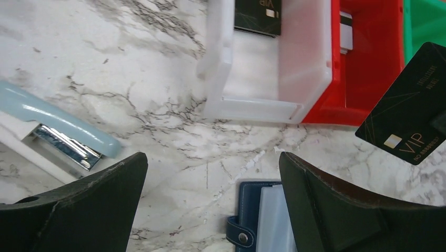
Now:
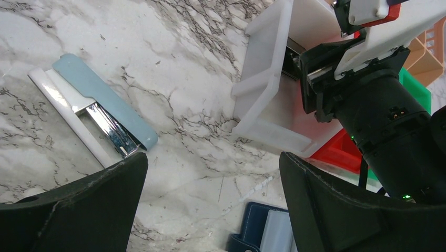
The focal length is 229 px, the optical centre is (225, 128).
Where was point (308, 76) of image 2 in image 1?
moved
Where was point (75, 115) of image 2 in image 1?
[21, 142]
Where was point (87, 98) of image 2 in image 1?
[30, 122]
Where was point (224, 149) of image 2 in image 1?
[202, 134]
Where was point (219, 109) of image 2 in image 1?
[187, 93]
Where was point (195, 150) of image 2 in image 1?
[170, 143]
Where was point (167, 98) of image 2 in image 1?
[126, 96]
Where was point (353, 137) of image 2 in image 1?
moved
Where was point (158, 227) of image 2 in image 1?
[147, 225]
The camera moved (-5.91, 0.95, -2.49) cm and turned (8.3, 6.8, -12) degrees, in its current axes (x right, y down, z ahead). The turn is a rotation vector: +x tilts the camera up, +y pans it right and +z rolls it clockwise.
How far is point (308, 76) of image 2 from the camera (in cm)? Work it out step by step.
In image 1: it moved, so can't triangulate
Depth by eye ≈ 19.4 cm
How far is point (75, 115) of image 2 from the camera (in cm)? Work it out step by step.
In image 1: (21, 142)
Lens distortion: small
Corrected for the turn = (21, 142) rotated by (-8.3, -6.8, 12) degrees = (-37, 127)
Parallax in x = -37 − 75 = -112 px
Pixels from centre = -37 − 225 = -262 px
Depth = (focal length × move right − pixels from centre × move ahead) ÷ parallax = (229 × (-5.91) − (-262) × (-2.49)) ÷ (-112) = (-1353.39 − 652.38) ÷ (-112) = -2005.77 ÷ (-112) = 17.9 cm
